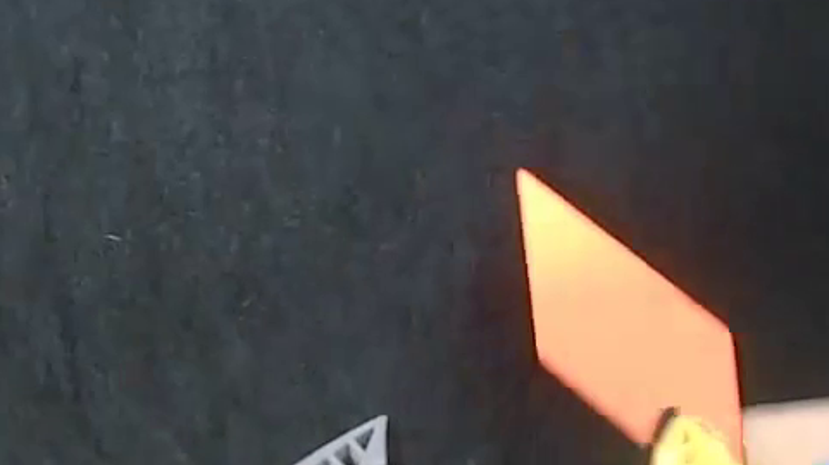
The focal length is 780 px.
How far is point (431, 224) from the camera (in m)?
0.150
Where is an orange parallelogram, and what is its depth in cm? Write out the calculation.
Pixel: (619, 333)
Edges: (571, 386), (659, 275)
Apparent size = √((659 - 571)² + (386 - 275)²) = 142 px
Real size ≈ 2.6 cm
Depth = focal length × real size / apparent size = 780 × 2.6 / 142 = 14.3 cm
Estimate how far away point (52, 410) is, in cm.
15.8
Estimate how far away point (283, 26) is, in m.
0.152
